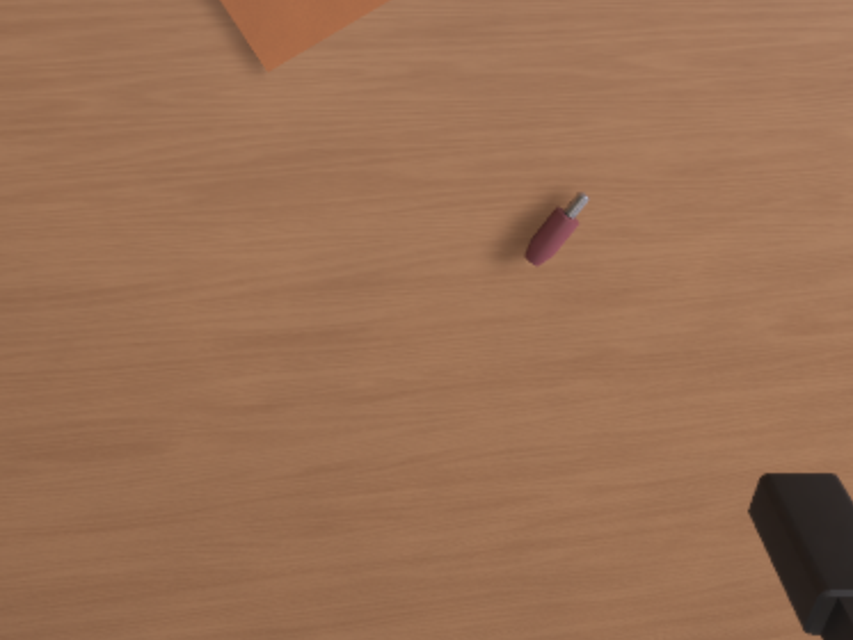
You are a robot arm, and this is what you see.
- If the hand keeps moving straight where it points, how far until the fingertips are level with the plug near 554,232? No need to be exact.
- Roughly 0.22m.
- Right or left: which way to slide the gripper toward the plug near 554,232?
- Right.
- From the tips of the fingers, how far is it to the surface at 588,444? No need to be exact.
- Roughly 0.33m.
- Does the surface at 303,12 lie on the left-hand or right-hand side of the gripper?
- Left.
